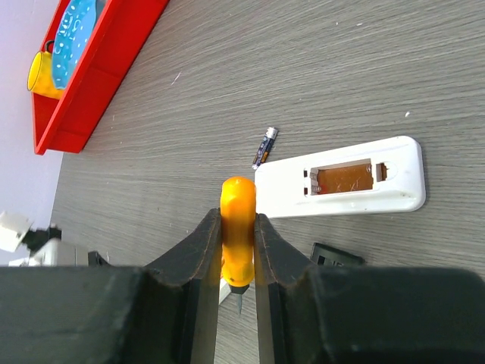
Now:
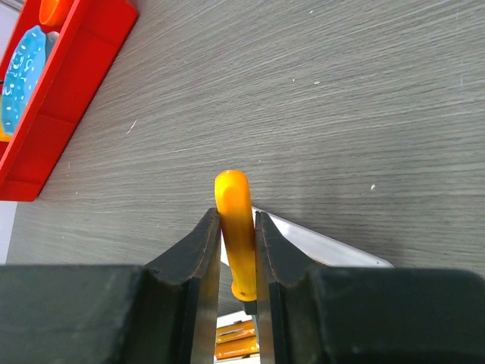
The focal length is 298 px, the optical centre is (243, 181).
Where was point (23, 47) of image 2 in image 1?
[72, 7]
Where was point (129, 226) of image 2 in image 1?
[172, 167]
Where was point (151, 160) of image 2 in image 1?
[194, 107]
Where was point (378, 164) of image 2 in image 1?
[414, 94]
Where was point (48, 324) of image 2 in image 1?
on the gripper
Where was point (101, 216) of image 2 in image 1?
[144, 161]
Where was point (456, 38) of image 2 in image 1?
out of view
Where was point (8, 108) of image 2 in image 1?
[58, 66]
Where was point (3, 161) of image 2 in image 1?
[57, 110]
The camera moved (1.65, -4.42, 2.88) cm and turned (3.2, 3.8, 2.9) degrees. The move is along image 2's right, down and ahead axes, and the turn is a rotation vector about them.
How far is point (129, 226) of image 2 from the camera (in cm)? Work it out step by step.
Same point in image 1: (172, 167)
Lens distortion: small
Corrected for the turn = (172, 167) rotated by (-3.2, -3.8, -2.9) degrees = (151, 188)
Parallax in y = 188 − 226 = -38 px
Pixels from centre = 188 − 181 = 7 px
Depth = (focal length × move down − pixels from centre × move ahead) ÷ parallax = (298 × (-4.42) − 7 × 2.88) ÷ (-38) = (-1317.16 − 20.16) ÷ (-38) = -1337.32 ÷ (-38) = 35.2 cm
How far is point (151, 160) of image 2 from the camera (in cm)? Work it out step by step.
Same point in image 1: (194, 107)
Lens distortion: small
Corrected for the turn = (194, 107) rotated by (-3.2, -3.8, -2.9) degrees = (171, 127)
Parallax in y = 127 − 160 = -33 px
Pixels from centre = 127 − 181 = -54 px
Depth = (focal length × move down − pixels from centre × move ahead) ÷ parallax = (298 × (-4.42) − (-54) × 2.88) ÷ (-33) = (-1317.16 − (-155.52)) ÷ (-33) = -1161.64 ÷ (-33) = 35.2 cm
